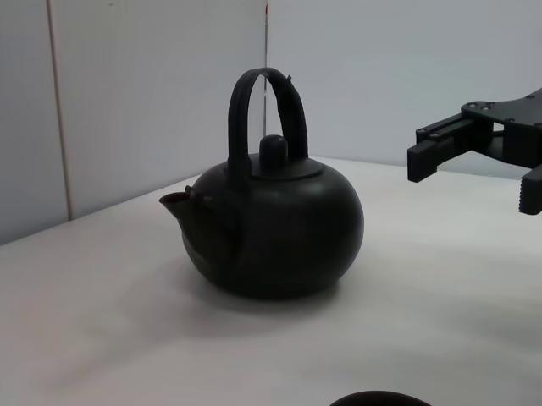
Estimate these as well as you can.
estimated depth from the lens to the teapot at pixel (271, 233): 12.9 inches.
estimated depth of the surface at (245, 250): 13.0 inches.
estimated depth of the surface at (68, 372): 11.2 inches.
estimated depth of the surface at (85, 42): 20.1 inches.
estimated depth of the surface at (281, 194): 13.2 inches.
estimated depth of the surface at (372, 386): 10.8 inches.
